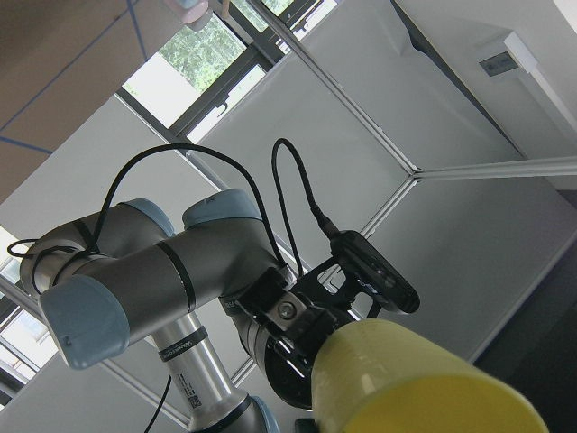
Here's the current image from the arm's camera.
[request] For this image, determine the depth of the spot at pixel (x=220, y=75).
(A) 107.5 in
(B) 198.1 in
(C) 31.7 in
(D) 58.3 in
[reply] (A) 107.5 in
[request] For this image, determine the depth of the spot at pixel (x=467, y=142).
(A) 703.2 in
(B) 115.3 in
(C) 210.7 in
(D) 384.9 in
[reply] (B) 115.3 in
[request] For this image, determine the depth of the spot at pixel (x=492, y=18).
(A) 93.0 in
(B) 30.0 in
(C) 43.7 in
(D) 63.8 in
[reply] (A) 93.0 in
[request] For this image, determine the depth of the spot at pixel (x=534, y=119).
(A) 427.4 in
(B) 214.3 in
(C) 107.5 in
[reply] (C) 107.5 in
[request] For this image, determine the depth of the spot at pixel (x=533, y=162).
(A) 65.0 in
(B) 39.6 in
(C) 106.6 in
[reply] (B) 39.6 in
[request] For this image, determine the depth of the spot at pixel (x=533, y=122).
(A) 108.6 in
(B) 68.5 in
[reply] (A) 108.6 in
